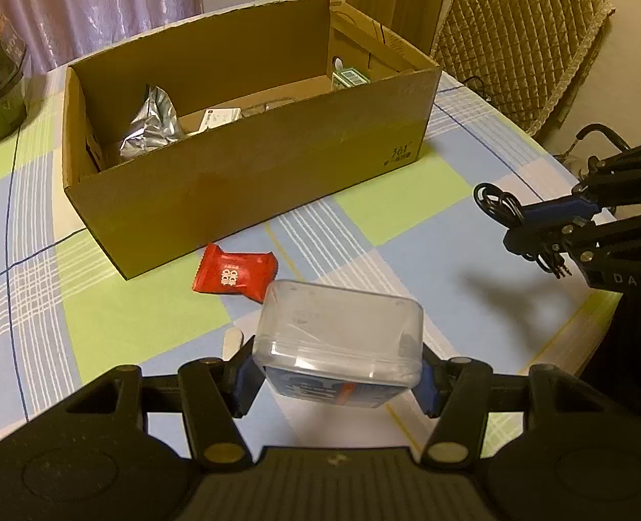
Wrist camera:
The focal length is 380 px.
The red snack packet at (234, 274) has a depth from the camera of 31.0 centimetres.
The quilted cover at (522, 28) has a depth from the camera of 69.0 centimetres.
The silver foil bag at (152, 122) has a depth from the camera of 34.2 centimetres.
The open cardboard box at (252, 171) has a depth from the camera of 29.4 centimetres.
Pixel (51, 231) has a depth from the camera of 34.2 centimetres.
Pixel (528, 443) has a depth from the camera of 5.8 centimetres.
